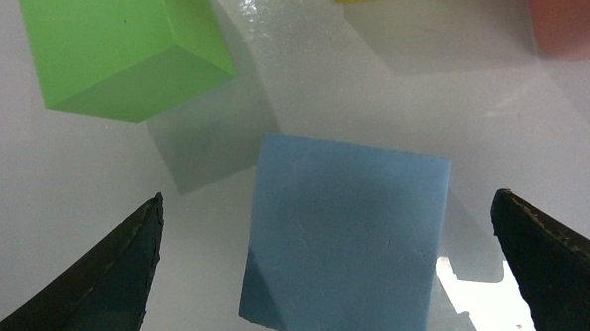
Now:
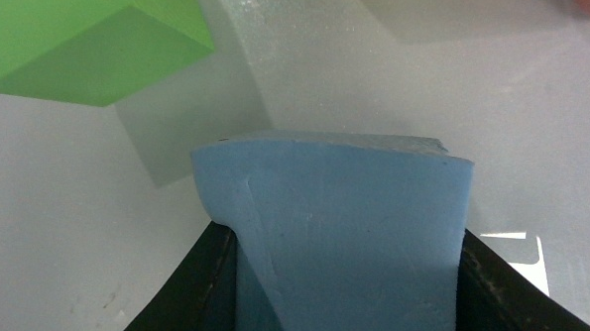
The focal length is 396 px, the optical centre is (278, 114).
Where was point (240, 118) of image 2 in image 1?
[256, 135]
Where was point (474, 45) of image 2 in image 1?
[457, 77]
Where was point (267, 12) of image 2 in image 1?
[281, 44]
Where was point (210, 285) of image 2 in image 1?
on the gripper
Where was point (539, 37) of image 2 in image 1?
[512, 72]
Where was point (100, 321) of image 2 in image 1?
hidden
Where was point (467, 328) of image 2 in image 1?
on the gripper
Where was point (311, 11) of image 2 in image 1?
[320, 45]
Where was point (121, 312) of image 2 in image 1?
hidden
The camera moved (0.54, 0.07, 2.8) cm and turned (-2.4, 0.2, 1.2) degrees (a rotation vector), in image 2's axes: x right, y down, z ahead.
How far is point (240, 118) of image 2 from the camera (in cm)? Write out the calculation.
Match in image 1: (256, 135)
Lens distortion: small
With the camera's turn undone = (256, 135) rotated by (2.4, -0.2, -1.2) degrees = (255, 119)
Shift in x = 255 - 240 = 15 px
Pixels from centre = 255 - 278 = -23 px
Depth = (focal length * move right - pixels from centre * move ahead) / shift = (396 * 0.54 - (-23) * 2.8) / 15 = (213.84 - (-64.4)) / 15 = 278.24 / 15 = 18.5 cm
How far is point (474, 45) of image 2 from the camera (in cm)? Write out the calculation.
Match in image 1: (457, 77)
Lens distortion: small
With the camera's turn undone = (457, 77) rotated by (2.4, -0.2, -1.2) degrees = (455, 57)
Shift in x = 455 - 474 = -19 px
Pixels from centre = 455 - 278 = 177 px
Depth = (focal length * move right - pixels from centre * move ahead) / shift = (396 * 0.54 - 177 * 2.8) / (-19) = (213.84 - 495.6) / (-19) = -281.76 / (-19) = 14.8 cm
